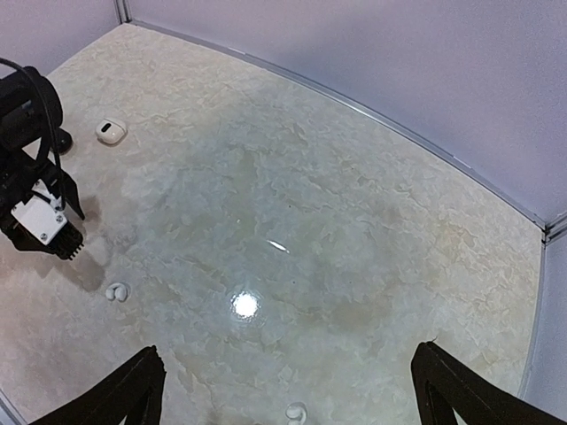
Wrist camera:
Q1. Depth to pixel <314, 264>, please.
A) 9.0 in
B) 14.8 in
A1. B

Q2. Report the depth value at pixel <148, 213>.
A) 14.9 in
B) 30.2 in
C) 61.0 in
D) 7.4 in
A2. A

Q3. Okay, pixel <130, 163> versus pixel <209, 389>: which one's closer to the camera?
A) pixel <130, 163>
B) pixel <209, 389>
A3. B

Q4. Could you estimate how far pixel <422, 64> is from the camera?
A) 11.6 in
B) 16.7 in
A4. B

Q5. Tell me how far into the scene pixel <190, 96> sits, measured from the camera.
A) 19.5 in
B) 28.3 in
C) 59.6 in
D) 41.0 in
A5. A

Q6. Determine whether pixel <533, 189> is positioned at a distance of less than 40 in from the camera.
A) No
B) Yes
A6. B

